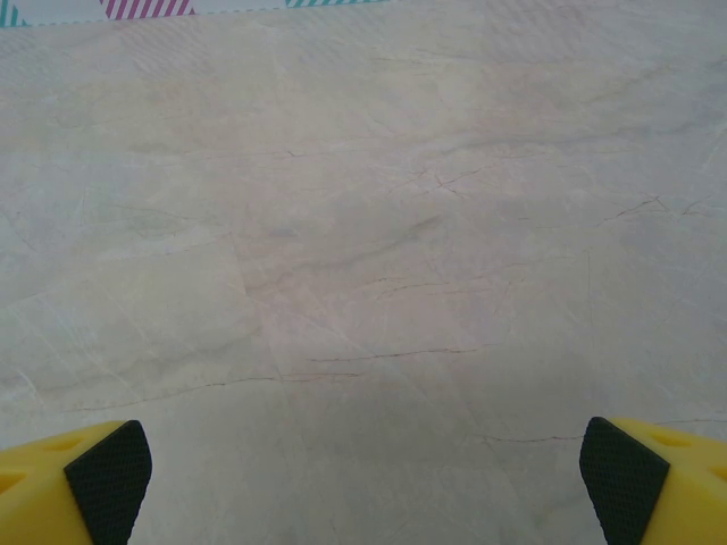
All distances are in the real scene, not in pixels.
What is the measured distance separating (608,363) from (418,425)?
0.239ft

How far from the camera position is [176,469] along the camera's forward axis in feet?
0.504

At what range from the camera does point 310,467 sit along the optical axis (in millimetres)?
150

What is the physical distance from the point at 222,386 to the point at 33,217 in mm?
164

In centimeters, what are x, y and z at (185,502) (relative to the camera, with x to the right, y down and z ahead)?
(-5.7, 7.6, 14.7)

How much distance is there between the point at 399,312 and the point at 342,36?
24.7 cm

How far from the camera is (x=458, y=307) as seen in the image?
182 mm

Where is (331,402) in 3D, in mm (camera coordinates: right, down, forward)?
(-10, 47, 163)

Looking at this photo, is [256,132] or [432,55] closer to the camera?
[256,132]

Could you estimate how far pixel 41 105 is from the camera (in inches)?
12.47

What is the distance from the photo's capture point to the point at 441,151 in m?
0.242

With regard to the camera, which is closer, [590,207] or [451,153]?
[590,207]

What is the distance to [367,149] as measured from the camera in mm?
249

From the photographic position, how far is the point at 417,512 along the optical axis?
13.8 cm

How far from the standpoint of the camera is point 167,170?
256 mm

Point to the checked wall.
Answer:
(148, 8)

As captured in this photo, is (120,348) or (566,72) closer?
(120,348)

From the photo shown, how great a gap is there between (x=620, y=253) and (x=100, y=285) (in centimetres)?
23.5
